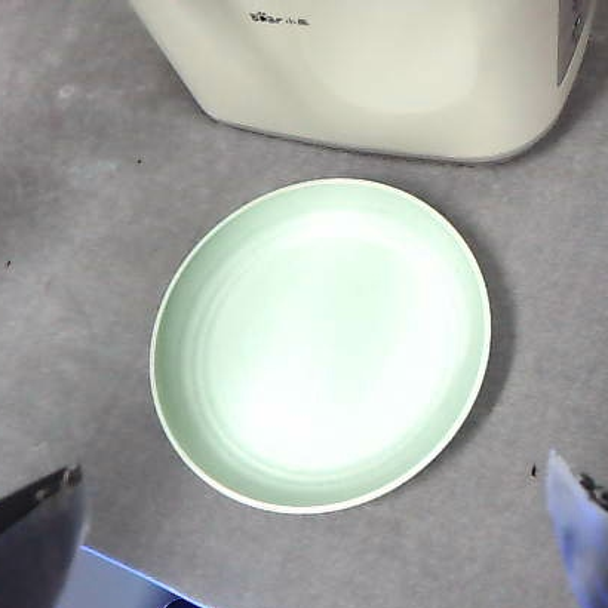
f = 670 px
1. How far does the arm still need to advance before the fingertips are even with the plate at (x=319, y=349) in millimetres?
253
